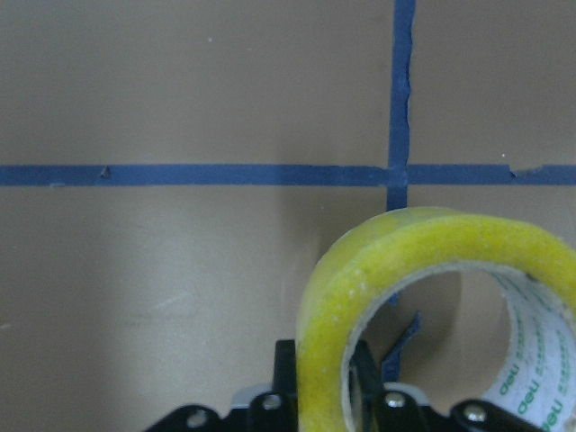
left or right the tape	right
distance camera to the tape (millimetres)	135
